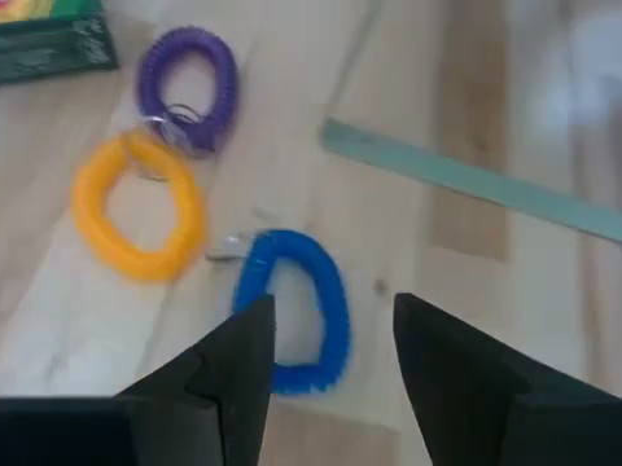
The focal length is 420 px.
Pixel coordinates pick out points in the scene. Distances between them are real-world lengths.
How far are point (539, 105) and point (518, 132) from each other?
0.026 metres

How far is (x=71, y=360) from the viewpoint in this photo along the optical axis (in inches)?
5.16

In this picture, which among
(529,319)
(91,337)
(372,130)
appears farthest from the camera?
(372,130)

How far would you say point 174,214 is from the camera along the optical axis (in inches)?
6.19

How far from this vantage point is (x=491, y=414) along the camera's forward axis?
6.3 cm

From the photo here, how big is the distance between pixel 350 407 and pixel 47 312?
0.349ft

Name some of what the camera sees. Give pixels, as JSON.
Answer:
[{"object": "blue ring", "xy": [296, 311]}]

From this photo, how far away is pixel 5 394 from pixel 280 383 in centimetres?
8.4

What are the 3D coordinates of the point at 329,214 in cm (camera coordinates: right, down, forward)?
(0.7, -0.8, 17.1)

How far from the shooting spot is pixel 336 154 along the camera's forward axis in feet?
0.600

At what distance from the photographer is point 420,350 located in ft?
0.290

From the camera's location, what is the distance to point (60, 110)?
0.164 m

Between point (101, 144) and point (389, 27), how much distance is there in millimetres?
155

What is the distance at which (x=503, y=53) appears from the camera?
233 mm

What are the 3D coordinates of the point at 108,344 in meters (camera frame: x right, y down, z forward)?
(-0.067, 0.037, 0.135)

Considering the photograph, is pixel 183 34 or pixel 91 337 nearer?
pixel 91 337

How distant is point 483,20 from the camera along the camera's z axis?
0.790ft

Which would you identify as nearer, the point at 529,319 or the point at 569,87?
the point at 529,319
